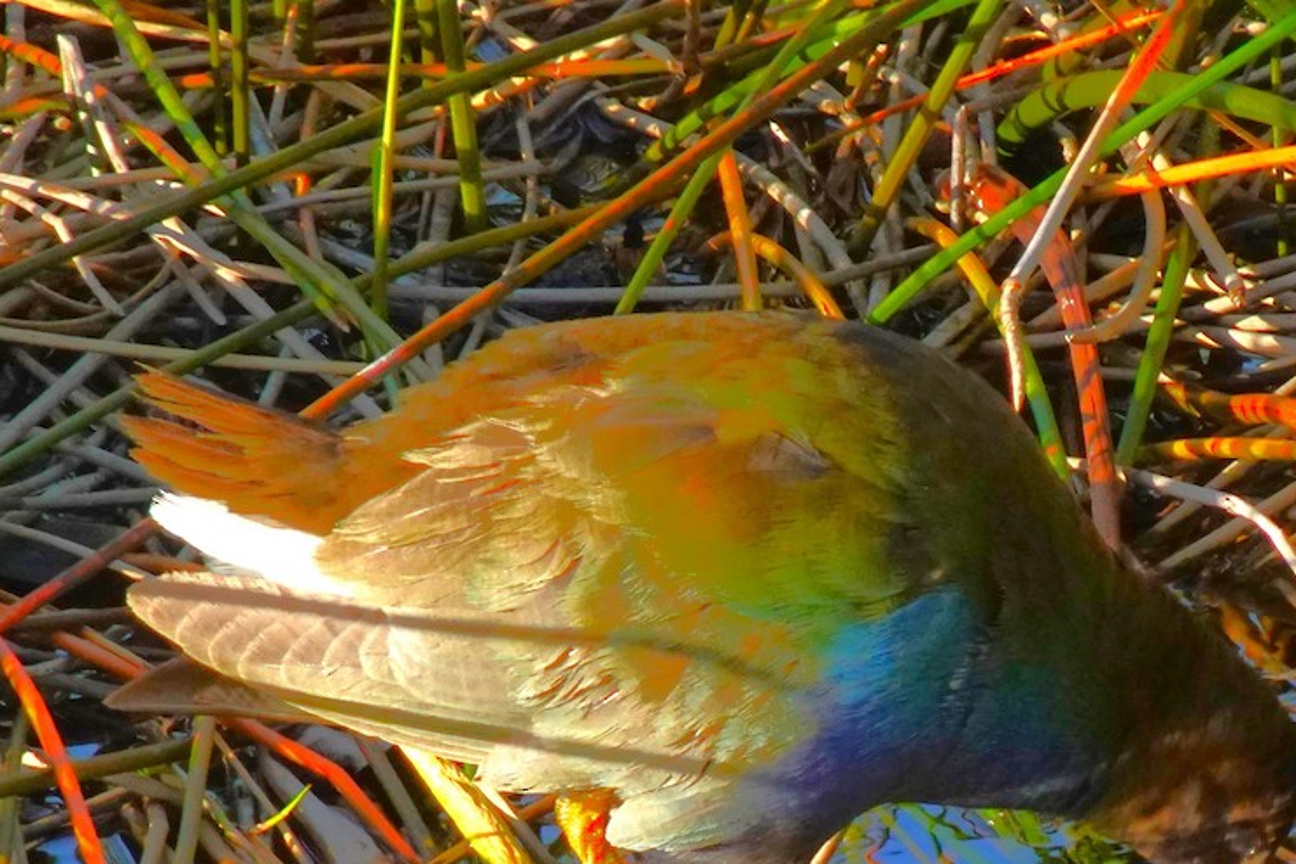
> What is the Euclidean distance between the purple gallinule at (709,607) and pixel (516,112)? Roughly is fine. Write numbers in words.
thirty-five centimetres
> What's the depth to the purple gallinule? Roughly is fine. Write numbers in words.
eighty-two centimetres
> Depth reading at pixel (516,112)? Roughly is fine. Write numbers in words.
one hundred eleven centimetres
